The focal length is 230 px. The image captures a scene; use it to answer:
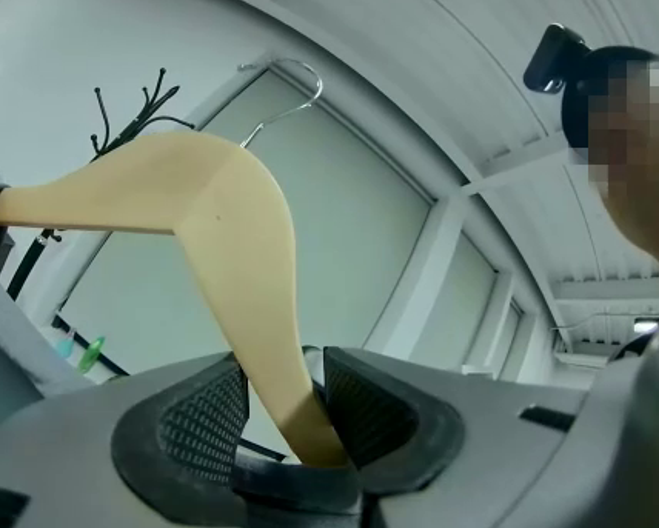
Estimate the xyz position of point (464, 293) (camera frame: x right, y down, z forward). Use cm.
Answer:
(112.9, 25.4, 188.0)

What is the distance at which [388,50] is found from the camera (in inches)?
43.80

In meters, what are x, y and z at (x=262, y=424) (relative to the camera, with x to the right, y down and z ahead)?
(-0.347, 0.931, 1.168)

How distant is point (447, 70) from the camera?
1095 mm

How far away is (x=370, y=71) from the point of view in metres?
1.165

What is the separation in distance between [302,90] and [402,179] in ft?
3.118

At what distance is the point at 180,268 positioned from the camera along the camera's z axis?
99.9 cm

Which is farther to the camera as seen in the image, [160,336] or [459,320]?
[459,320]

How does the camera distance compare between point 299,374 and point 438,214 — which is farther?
point 438,214

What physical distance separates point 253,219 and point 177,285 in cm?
115.7

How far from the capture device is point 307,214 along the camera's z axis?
1.309m

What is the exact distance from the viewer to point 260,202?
8.8cm

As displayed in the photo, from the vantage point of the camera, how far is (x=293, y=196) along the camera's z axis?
1.275 metres

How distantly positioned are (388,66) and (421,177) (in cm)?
80.2

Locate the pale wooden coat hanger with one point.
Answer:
(204, 194)

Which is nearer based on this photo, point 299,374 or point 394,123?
point 299,374

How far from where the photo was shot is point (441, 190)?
1675mm

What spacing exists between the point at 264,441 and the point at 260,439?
23 millimetres
